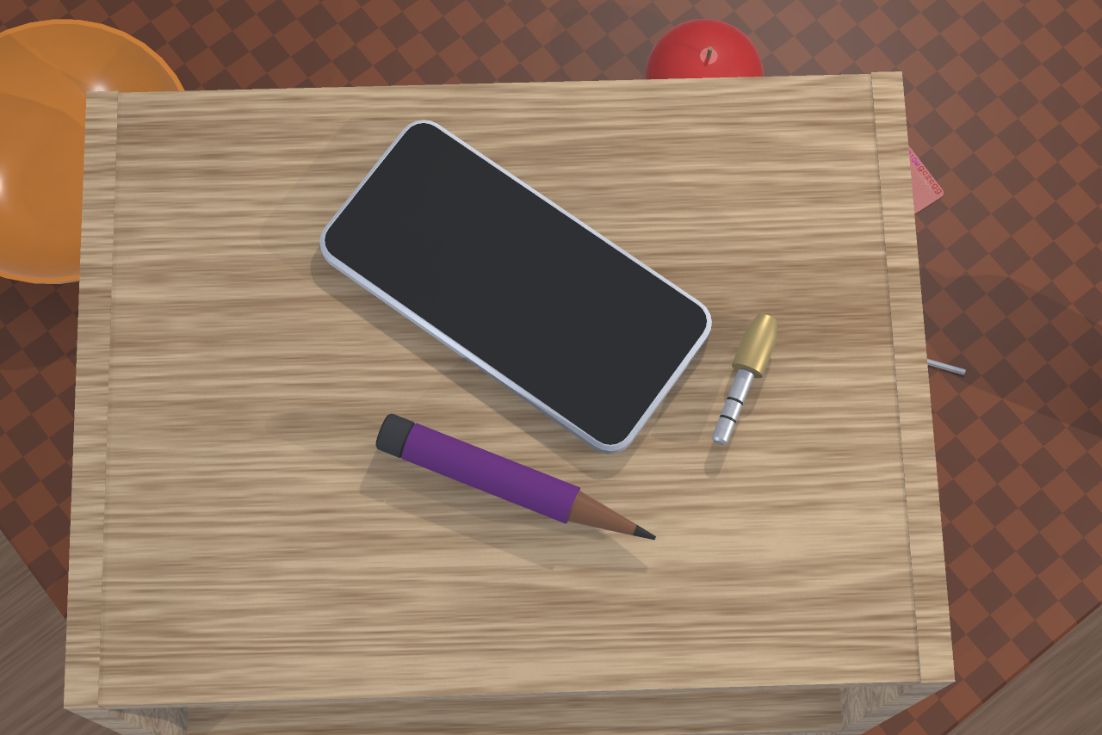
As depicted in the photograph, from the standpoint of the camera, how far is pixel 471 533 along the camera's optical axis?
28.35 inches

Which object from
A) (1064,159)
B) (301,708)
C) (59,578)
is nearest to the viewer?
(301,708)

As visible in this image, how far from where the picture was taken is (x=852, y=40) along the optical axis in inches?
47.18

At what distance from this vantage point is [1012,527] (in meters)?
1.116

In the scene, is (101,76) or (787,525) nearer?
(787,525)

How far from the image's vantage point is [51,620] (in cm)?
173.3

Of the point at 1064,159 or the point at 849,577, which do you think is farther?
the point at 1064,159

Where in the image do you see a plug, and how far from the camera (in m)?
(747, 369), 0.729 m

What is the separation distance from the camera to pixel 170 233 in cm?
75.1

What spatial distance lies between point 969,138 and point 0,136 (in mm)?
585

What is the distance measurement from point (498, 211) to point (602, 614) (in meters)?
0.159

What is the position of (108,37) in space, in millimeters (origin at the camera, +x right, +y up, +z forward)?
(-260, 194, 1141)

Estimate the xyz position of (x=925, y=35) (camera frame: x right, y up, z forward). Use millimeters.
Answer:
(231, 205, 1200)

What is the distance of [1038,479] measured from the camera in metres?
1.124

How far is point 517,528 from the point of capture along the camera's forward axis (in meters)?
0.721

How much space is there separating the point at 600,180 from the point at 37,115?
1.750 feet

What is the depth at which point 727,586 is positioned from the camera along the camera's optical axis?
28.17 inches

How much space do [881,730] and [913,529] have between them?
39.2 cm
